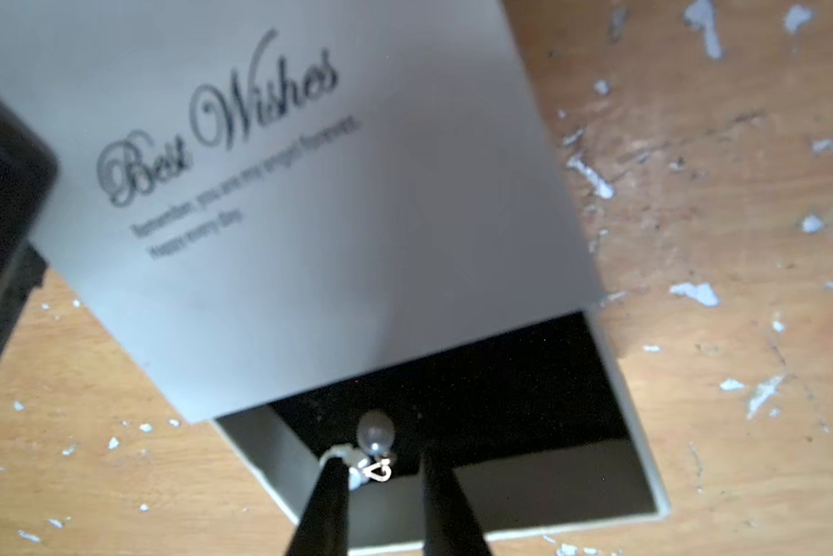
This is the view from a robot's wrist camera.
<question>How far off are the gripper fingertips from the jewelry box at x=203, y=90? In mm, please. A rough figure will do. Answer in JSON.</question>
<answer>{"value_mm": 79}</answer>
